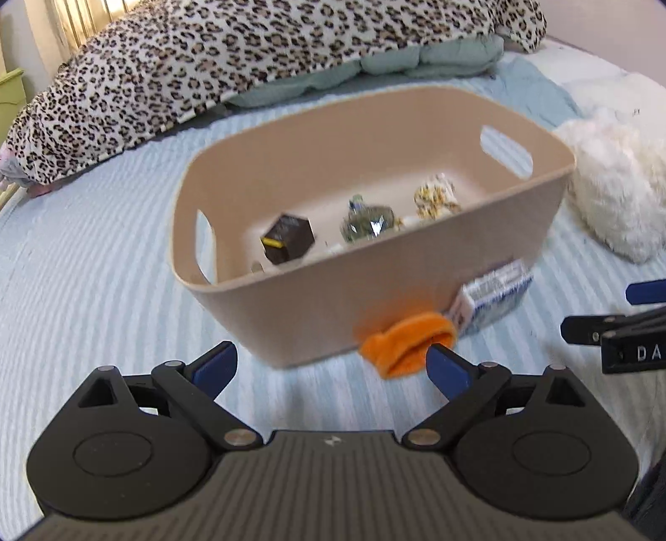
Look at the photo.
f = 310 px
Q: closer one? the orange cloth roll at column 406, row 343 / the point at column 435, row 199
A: the orange cloth roll
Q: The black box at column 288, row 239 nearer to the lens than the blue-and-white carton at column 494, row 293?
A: nope
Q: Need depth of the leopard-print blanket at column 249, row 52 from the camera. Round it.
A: 19 inches
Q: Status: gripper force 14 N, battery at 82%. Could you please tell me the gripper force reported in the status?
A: 14 N
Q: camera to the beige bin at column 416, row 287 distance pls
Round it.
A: 7 inches
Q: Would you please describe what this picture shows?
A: A beige plastic bin holding a few small items sits on a striped bed, with an orange cloth and a small carton beside it, leopard-print fabric behind it, and a black gripper in front.
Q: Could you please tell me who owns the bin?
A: I can't tell from the photo who owns the bin.
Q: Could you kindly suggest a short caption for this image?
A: A robot gripper faces a beige bin on a striped bed.
